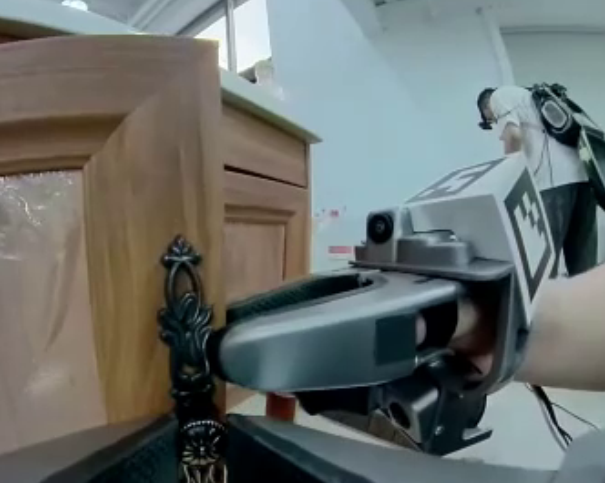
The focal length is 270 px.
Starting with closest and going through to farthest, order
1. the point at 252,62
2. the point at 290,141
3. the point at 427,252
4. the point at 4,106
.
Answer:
the point at 4,106
the point at 427,252
the point at 290,141
the point at 252,62

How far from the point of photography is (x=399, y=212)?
0.171 m

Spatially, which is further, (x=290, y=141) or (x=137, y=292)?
(x=290, y=141)

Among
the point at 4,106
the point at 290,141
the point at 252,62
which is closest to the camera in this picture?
the point at 4,106

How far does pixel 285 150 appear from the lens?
1.249 ft

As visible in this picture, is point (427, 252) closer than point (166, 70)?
No

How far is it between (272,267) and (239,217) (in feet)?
0.310

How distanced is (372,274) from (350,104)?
3.052 meters

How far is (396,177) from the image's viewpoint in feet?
8.766

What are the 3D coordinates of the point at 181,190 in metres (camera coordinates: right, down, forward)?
(-0.042, -0.019, 0.092)

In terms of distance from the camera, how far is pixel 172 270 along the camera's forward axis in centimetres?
8.5

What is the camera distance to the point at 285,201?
0.376 meters

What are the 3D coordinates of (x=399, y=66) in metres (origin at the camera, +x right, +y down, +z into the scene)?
(1.016, -1.650, 2.599)

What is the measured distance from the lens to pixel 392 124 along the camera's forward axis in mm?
2667

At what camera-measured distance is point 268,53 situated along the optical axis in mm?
3613

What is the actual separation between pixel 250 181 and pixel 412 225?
0.192m

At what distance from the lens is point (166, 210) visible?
0.293ft

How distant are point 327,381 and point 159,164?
103 millimetres

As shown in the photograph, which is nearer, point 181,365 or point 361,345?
point 181,365

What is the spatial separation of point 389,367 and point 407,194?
2724 millimetres

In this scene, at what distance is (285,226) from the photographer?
0.391 metres

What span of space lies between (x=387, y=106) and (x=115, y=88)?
3011 mm

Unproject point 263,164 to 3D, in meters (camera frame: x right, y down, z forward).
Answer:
(-0.044, -0.094, 0.339)
